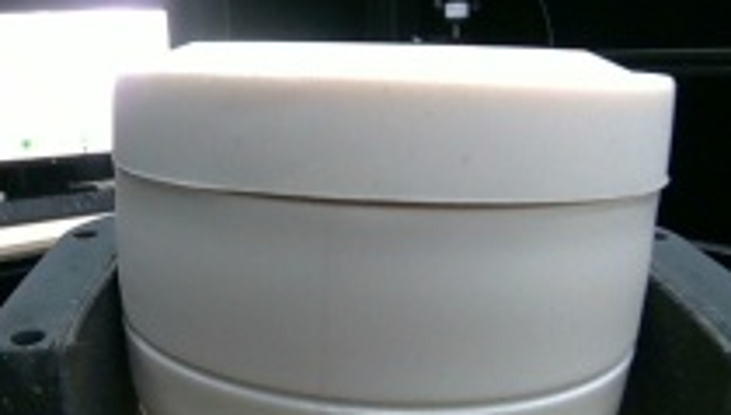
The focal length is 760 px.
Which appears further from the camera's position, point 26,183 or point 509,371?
point 26,183

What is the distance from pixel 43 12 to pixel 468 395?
5.663 ft

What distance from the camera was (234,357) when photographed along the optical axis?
65mm

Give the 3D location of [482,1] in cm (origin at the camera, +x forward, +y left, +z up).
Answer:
(140.0, -20.6, 37.0)

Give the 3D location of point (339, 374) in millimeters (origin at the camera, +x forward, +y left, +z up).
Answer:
(63, 2, -14)

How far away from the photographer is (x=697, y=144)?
1.122 meters

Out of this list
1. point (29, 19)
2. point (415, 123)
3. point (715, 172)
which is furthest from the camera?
point (29, 19)

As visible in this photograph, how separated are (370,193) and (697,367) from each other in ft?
0.133

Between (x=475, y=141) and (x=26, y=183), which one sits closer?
(x=475, y=141)

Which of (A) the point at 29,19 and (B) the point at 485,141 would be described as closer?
(B) the point at 485,141

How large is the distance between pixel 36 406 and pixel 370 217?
36 millimetres

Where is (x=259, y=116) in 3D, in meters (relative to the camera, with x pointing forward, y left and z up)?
(0.059, 0.008, 0.007)

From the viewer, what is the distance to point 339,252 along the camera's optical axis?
6.0 centimetres

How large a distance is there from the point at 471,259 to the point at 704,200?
3.813ft

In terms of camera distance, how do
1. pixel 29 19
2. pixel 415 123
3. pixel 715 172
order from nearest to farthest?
1. pixel 415 123
2. pixel 715 172
3. pixel 29 19

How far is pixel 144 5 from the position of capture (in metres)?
1.882

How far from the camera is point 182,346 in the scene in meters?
0.067

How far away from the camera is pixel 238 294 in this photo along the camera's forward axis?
0.063m

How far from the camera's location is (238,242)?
0.203 ft

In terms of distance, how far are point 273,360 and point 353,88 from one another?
0.078ft

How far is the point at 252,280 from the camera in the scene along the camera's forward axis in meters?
0.062

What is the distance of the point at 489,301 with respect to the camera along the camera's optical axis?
2.47 inches

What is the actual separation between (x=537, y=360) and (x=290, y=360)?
0.070 ft
